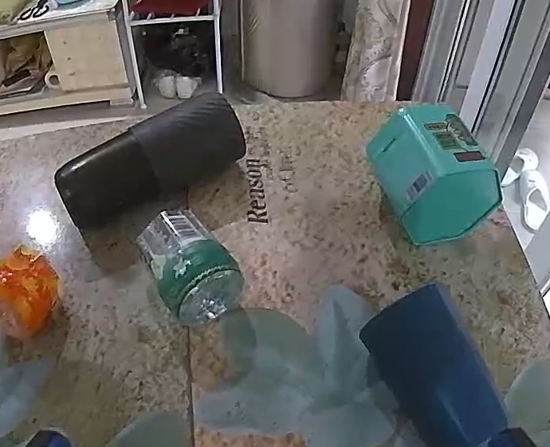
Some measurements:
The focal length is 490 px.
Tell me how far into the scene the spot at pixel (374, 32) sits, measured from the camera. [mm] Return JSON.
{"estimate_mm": 1484}
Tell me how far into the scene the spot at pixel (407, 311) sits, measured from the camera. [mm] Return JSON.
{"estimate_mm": 323}
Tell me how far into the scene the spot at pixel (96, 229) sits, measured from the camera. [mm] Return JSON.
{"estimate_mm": 457}
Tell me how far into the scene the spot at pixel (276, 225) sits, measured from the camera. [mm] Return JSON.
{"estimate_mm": 461}
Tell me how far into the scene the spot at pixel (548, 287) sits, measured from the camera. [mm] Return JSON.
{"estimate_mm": 936}
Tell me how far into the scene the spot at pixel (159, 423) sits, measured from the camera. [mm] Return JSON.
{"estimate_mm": 338}
